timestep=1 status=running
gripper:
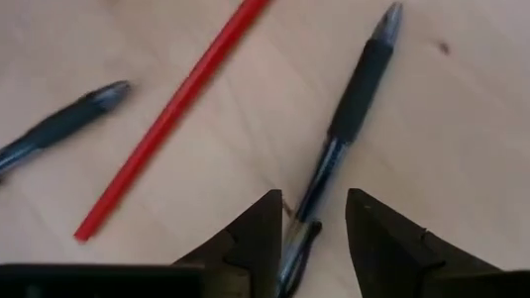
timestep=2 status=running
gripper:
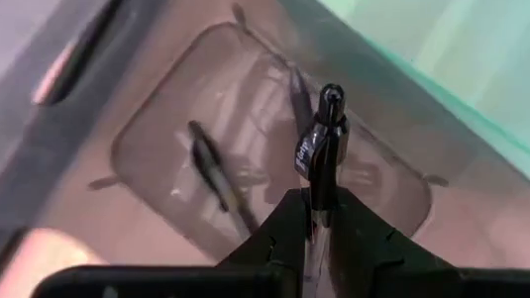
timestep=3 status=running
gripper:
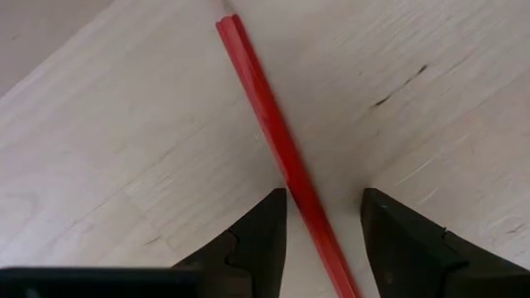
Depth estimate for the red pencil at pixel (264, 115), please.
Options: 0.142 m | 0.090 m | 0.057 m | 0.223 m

0.090 m

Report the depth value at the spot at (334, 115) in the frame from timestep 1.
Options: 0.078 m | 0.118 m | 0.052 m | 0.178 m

0.118 m

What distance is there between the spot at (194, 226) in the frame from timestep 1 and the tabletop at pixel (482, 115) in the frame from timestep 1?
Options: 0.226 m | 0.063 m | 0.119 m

0.119 m

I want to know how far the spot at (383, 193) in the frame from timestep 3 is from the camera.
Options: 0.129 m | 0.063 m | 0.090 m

0.090 m

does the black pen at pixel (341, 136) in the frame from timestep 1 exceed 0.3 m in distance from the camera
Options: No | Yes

No

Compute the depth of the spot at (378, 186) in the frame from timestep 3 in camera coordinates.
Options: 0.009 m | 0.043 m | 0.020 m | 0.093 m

0.093 m

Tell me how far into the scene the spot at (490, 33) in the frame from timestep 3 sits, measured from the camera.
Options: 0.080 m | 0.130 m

0.080 m

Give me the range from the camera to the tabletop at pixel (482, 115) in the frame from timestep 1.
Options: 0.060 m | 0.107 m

0.107 m

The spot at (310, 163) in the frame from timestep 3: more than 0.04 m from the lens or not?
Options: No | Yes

Yes

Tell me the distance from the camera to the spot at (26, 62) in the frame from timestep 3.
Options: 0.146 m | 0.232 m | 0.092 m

0.092 m

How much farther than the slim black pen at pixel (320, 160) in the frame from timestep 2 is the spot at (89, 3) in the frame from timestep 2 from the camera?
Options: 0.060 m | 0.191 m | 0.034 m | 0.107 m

0.107 m

